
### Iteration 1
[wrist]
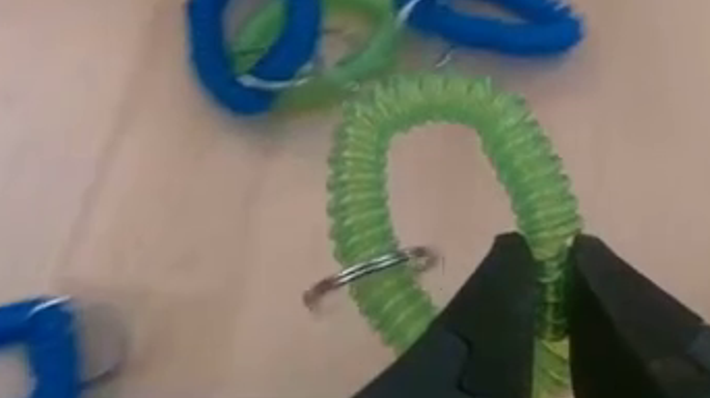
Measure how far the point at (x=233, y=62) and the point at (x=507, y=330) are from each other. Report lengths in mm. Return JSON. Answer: {"result_mm": 152}
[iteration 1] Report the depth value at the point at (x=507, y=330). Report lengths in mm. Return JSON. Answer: {"result_mm": 73}
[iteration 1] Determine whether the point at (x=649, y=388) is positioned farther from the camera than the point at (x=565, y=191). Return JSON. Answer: {"result": false}

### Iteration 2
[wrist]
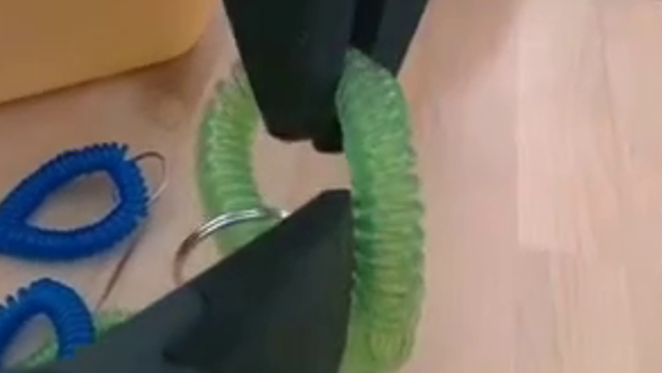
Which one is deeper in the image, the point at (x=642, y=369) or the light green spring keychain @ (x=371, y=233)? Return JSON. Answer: {"result": "point at (x=642, y=369)"}
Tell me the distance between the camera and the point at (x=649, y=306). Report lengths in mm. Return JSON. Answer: {"result_mm": 282}
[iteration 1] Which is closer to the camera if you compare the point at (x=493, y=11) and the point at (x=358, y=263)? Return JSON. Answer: {"result": "point at (x=358, y=263)"}

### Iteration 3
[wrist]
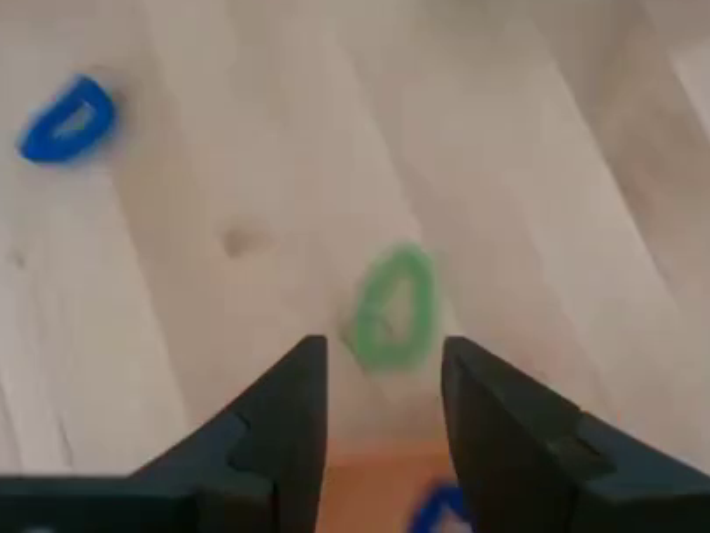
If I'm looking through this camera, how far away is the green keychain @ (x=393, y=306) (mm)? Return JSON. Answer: {"result_mm": 277}
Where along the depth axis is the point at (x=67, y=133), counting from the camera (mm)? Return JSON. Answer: {"result_mm": 306}
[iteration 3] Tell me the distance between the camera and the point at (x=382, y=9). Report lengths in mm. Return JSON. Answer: {"result_mm": 296}
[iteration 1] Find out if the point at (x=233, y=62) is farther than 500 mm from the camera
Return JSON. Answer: {"result": false}
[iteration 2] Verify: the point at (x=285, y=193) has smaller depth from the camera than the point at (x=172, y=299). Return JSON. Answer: {"result": false}
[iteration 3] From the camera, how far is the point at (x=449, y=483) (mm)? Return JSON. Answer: {"result_mm": 259}
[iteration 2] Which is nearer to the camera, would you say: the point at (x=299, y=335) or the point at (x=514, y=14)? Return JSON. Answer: {"result": "point at (x=299, y=335)"}
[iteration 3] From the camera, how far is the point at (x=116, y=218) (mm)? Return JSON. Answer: {"result_mm": 299}
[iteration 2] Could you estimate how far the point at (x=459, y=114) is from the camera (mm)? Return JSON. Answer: {"result_mm": 336}
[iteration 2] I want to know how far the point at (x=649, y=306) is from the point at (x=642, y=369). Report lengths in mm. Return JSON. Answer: {"result_mm": 28}
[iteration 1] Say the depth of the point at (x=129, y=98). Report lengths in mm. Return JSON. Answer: {"result_mm": 209}
